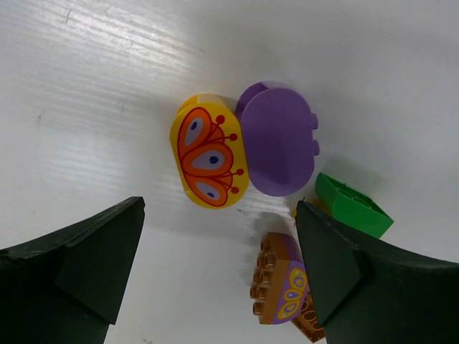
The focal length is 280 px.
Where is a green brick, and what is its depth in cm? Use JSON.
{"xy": [353, 204], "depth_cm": 17.6}
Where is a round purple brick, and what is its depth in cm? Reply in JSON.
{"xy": [279, 140], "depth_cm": 15.4}
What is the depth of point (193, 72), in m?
0.166
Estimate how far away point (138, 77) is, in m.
0.165
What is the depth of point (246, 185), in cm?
16.4
